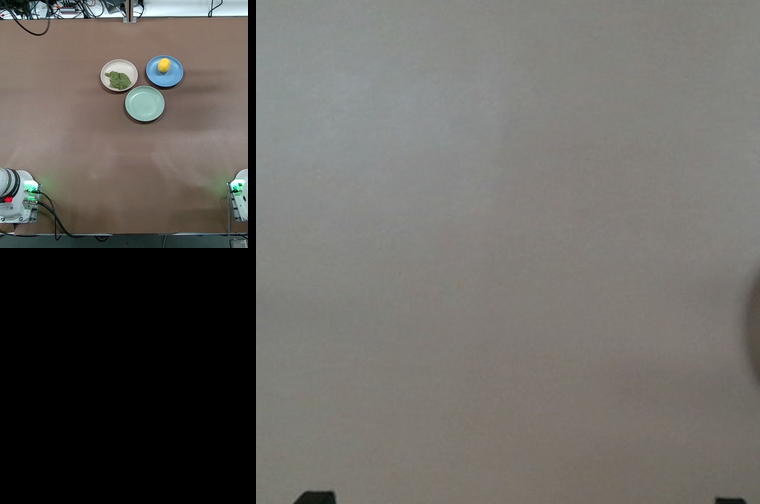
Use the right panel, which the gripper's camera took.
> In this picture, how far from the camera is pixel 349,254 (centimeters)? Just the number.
58.8
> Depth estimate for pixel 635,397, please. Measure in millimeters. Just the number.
571
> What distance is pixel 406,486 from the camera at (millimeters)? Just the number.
605
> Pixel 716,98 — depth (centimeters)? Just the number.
53.7
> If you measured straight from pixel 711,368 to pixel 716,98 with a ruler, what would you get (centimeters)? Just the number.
23.8
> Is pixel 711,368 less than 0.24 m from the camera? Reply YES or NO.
NO
